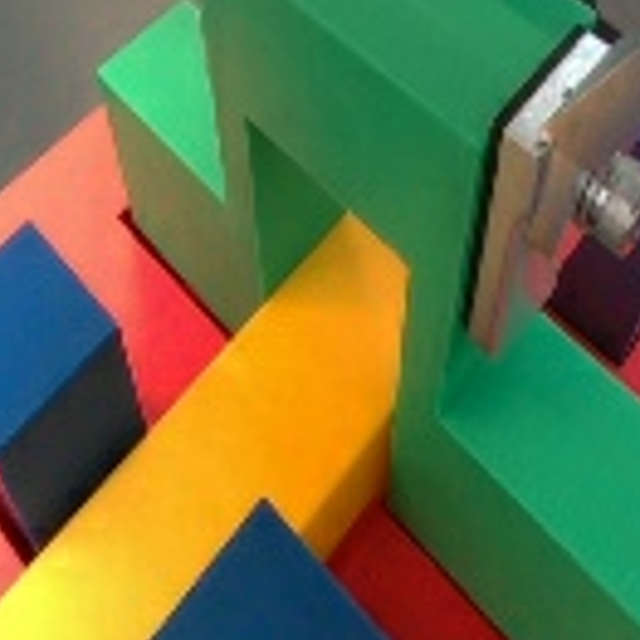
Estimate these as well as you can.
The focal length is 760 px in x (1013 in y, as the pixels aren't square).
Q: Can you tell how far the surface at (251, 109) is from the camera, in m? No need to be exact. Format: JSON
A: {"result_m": 0.15}
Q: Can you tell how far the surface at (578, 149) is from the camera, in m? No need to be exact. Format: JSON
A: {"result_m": 0.10}
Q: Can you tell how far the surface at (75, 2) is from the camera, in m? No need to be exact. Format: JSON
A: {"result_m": 0.36}
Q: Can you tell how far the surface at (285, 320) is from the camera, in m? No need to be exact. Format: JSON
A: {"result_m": 0.18}
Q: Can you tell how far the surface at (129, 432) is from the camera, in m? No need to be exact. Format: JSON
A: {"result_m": 0.17}
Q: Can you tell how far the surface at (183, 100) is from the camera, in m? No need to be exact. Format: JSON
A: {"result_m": 0.19}
